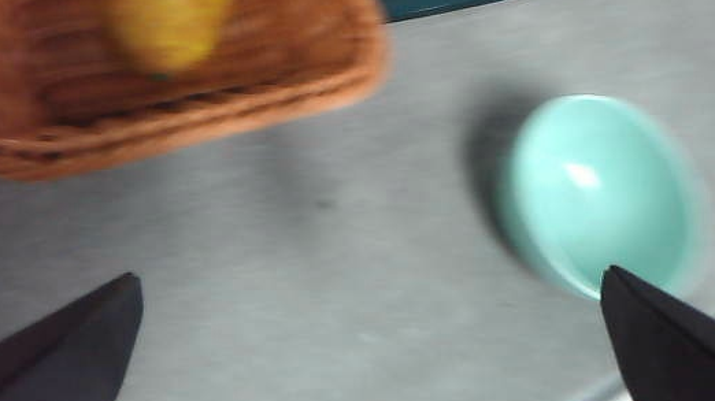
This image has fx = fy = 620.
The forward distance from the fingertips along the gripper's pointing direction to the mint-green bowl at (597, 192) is 0.261m.
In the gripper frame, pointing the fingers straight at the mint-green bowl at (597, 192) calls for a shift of 0.143m right and 0.104m down.
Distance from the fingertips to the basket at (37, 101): 0.239m.
